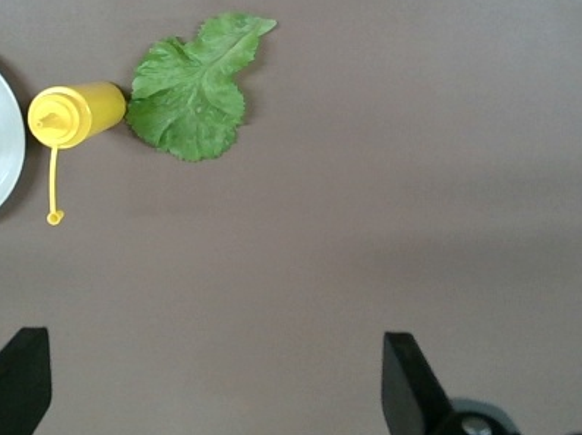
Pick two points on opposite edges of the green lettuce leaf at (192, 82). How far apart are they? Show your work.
Real size ≈ 14.2 cm
Edge pixels: (168, 153), (216, 16)
Size in the image = sqrt((216 - 168)^2 + (153 - 16)^2) = 145 px
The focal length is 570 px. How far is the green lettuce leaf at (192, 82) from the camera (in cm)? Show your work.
Distance from the camera = focal length * real size / size in the image = 570 * 14.2 / 145 = 55.8 cm
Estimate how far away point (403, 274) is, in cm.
59.2
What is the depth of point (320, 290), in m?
0.594
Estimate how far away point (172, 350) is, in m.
0.603
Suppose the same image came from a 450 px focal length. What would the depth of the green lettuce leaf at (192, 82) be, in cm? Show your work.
Distance from the camera = focal length * real size / size in the image = 450 * 14.2 / 145 = 44.1 cm
